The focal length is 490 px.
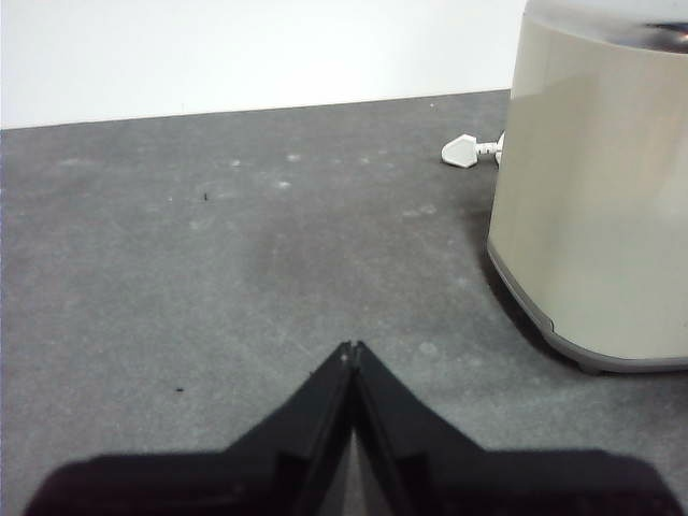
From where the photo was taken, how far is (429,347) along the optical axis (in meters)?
0.296

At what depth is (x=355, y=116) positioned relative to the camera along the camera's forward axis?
0.670 metres

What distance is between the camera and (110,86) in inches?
25.88

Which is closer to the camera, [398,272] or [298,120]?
[398,272]

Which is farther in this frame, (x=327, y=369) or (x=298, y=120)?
(x=298, y=120)

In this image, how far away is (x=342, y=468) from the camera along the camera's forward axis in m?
0.109

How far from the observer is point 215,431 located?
0.817 ft

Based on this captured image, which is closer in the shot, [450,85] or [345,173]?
[345,173]

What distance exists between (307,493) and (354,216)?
37.0 cm

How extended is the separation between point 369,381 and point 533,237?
20.0 cm

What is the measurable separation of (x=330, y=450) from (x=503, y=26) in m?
0.762

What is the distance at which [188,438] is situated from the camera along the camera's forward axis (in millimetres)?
246

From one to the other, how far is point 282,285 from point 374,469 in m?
0.266

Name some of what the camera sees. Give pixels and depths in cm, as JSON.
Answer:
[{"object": "white plug", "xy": [464, 148], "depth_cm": 51.9}]

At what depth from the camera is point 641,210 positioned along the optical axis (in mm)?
211

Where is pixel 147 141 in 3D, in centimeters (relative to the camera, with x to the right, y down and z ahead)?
(-25.2, -14.5, 60.6)

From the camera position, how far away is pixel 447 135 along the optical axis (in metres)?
0.599

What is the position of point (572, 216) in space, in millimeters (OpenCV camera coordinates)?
(106, -20, 236)
